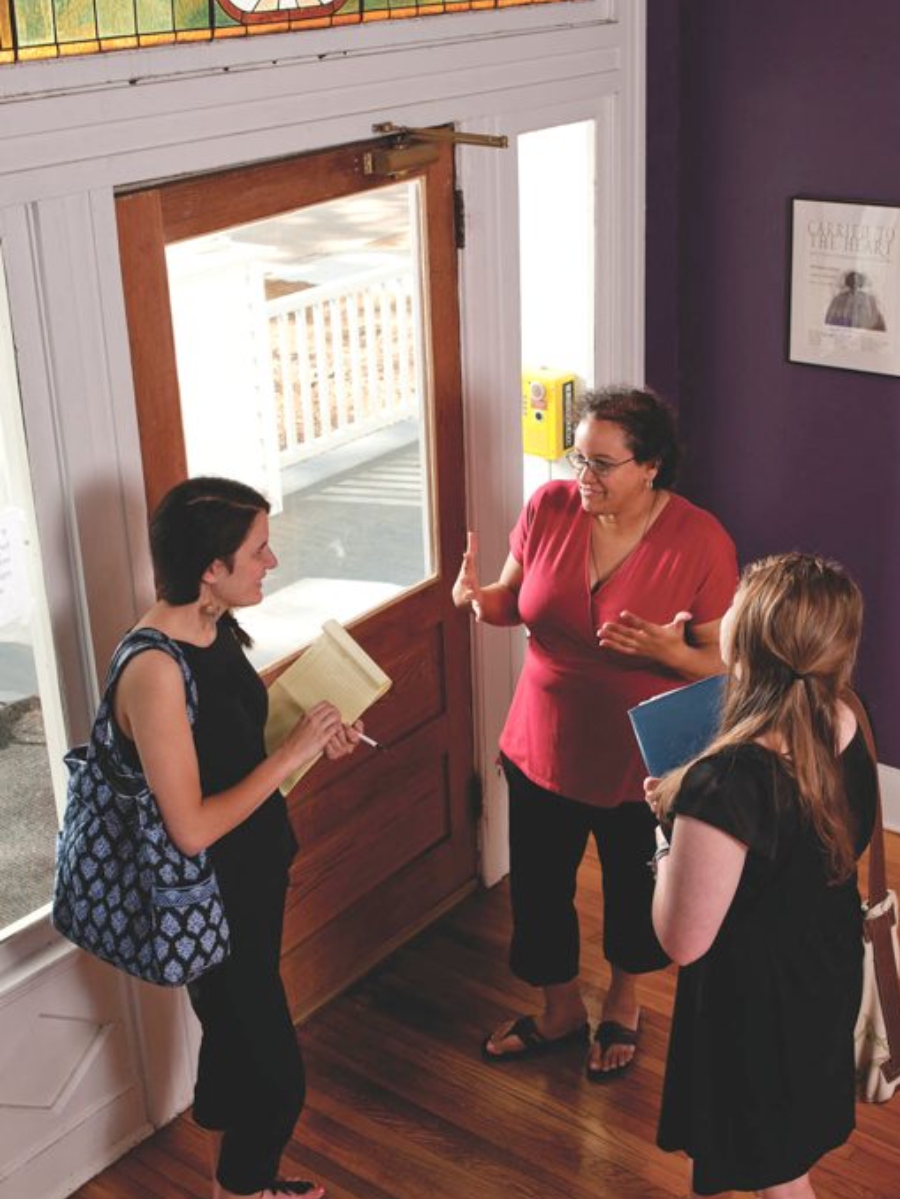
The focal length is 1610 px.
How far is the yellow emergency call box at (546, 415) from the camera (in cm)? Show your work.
Opposite edges: (549, 369), (549, 462)
Actual span ≈ 24.6 cm
Apparent span = 462 − 369 = 93 px
Distance = focal length × actual span ÷ apparent span = 1610 × 24.6 ÷ 93 = 425.9 cm
